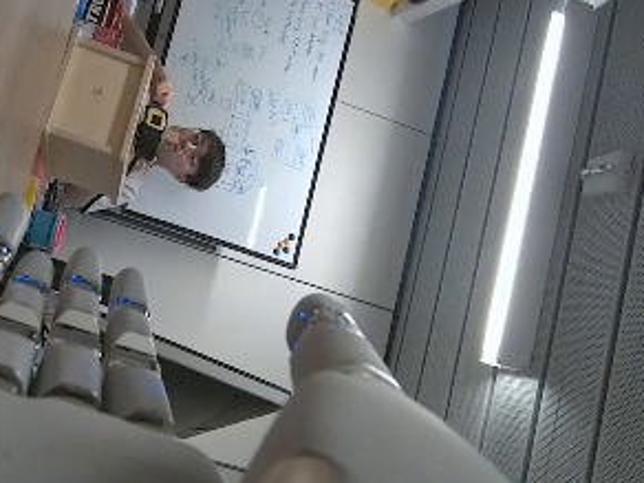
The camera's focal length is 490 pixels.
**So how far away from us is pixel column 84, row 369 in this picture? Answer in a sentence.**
Its depth is about 0.3 feet.

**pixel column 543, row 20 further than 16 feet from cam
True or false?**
false

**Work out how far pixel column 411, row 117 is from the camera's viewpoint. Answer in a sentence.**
I'd estimate 8.9 feet.

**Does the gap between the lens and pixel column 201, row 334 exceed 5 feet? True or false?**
true

